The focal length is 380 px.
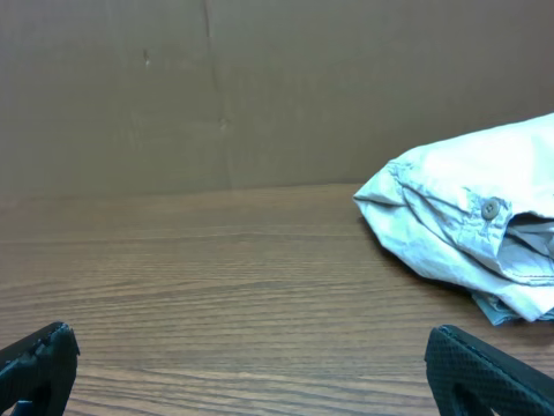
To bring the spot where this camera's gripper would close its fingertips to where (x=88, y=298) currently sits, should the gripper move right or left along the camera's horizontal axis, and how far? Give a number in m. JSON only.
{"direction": "left", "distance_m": 0.203}

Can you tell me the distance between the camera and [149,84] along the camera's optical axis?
0.56 m

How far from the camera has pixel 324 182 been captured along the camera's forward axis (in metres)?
0.63

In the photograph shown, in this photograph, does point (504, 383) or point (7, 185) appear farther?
point (7, 185)

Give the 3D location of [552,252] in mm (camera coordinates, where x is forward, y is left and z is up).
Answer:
(318, -222, -36)

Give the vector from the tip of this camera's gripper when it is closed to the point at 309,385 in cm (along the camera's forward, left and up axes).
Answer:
(19.7, -3.2, -10.3)

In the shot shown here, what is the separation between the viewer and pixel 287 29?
51.4 cm

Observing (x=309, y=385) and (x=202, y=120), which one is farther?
(x=202, y=120)

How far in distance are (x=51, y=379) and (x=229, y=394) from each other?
234mm

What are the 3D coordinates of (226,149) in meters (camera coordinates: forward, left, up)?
(0.605, 0.082, 0.095)

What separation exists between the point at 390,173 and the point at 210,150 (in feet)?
0.95

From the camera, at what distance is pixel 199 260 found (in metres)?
0.46

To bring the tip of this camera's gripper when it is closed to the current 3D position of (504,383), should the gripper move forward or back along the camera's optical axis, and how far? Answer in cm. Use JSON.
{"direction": "back", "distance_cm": 2.5}

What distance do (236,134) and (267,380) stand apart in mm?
393

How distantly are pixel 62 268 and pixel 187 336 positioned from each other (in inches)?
8.96

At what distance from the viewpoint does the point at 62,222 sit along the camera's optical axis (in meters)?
0.58

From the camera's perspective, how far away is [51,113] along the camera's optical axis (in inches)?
23.18

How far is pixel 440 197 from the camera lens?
1.190 feet

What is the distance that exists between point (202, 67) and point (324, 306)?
0.38m

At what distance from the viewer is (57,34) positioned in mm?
526

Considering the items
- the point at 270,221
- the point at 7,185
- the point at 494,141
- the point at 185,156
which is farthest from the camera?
the point at 7,185

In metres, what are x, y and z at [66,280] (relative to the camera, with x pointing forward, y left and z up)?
(0.437, 0.256, -0.088)

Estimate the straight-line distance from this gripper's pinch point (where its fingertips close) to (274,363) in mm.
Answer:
238

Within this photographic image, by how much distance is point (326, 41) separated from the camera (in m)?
0.52

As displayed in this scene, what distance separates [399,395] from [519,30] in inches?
19.32

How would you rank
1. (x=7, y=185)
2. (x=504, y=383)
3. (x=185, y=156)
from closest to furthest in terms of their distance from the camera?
(x=504, y=383) → (x=185, y=156) → (x=7, y=185)
